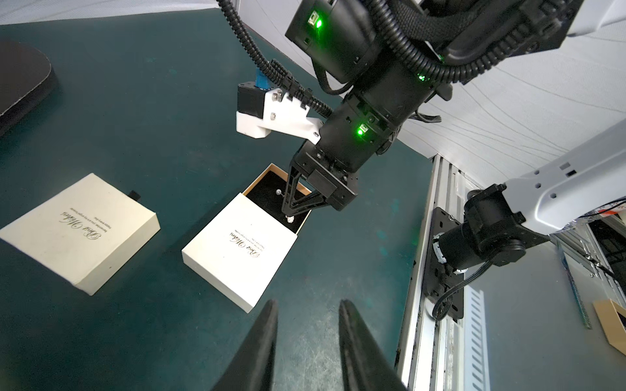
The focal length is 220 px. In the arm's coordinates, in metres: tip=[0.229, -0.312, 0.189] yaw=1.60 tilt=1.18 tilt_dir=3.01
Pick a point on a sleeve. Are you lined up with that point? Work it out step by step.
Sleeve: pixel (237, 244)
Spot straight below the gripper: (249, 349)
Error right in the image ~ -0.033 m
Error up in the image ~ 0.086 m
Image right, in the arm's axes = (cos(yaw), sin(yaw)) = (cos(1.60), sin(1.60)) = (-0.029, 1.000)
Image up, in the arm's axes = (-sin(yaw), cos(yaw)) = (-1.000, -0.029)
Move = error right * image right + error up * image up = -0.033 * (-0.029, 1.000) + 0.086 * (-1.000, -0.029) = (-0.085, -0.035) m
Goal = tip + move = (0.229, -0.312) + (-0.085, -0.035) = (0.144, -0.347) m
Distance to move = sqrt((-0.085)**2 + (-0.035)**2) = 0.092 m
Lined up (within 0.02 m)? 0.092 >= 0.02, so no
